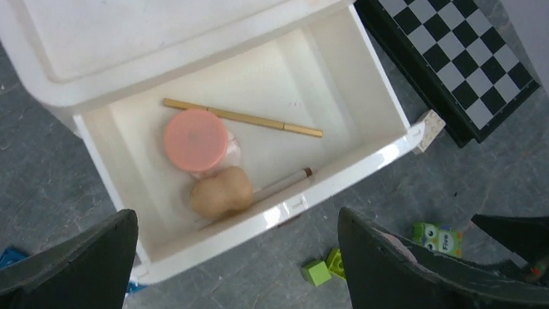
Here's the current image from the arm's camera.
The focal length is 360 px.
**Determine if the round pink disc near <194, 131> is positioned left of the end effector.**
Yes.

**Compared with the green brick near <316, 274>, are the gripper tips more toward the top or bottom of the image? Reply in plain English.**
The gripper tips are nearer the top of the image than the green brick near <316, 274>.

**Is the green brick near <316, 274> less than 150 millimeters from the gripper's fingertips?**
No.

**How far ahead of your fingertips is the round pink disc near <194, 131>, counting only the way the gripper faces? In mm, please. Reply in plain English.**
Estimated 138 millimeters.

